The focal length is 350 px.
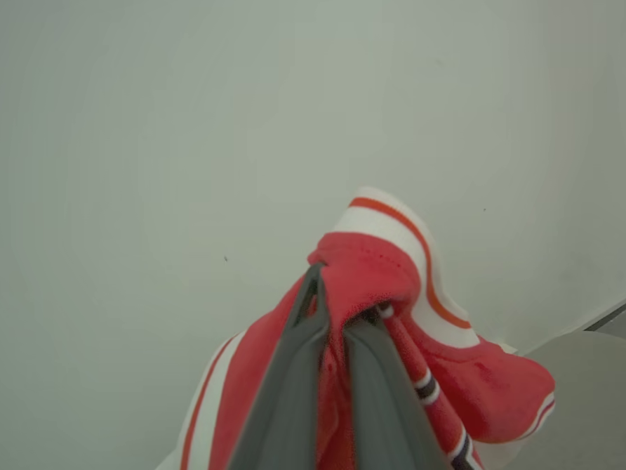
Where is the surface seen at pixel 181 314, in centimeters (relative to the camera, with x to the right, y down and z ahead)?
(-19.2, 11.5, 51.3)

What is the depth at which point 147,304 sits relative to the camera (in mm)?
492

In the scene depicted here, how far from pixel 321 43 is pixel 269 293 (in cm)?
37.4

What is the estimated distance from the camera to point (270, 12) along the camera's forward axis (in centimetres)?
41.8

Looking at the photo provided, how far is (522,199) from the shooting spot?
0.698 meters

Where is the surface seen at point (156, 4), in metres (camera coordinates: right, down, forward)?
(-0.168, -0.248, 0.359)

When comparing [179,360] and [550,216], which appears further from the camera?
[550,216]

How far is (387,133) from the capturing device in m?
0.535

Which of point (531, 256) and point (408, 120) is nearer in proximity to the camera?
point (408, 120)

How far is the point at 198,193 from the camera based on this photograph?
0.476 metres

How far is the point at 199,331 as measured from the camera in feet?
1.740

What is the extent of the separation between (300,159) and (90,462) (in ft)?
1.818

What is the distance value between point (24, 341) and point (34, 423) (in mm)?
130

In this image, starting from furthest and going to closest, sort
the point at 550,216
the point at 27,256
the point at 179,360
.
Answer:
the point at 550,216, the point at 179,360, the point at 27,256

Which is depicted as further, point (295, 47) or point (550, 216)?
point (550, 216)

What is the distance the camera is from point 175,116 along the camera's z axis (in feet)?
1.370

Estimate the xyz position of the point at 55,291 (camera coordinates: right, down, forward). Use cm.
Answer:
(-33.1, 7.3, 44.7)

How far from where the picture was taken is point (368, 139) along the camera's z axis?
52.7cm

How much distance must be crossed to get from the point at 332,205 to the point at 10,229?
0.408 metres

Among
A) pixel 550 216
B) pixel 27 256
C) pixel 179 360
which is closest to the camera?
pixel 27 256

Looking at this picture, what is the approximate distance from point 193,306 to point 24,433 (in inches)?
11.33

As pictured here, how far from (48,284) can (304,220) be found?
346 millimetres

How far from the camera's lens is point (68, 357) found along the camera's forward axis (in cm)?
47.5
